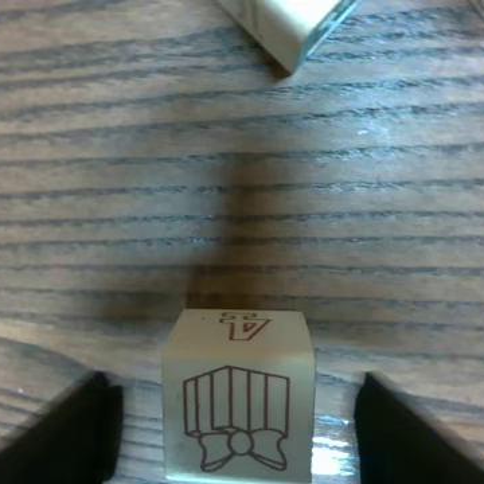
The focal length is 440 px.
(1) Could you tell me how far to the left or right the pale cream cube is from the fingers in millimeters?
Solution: 3 millimetres to the right
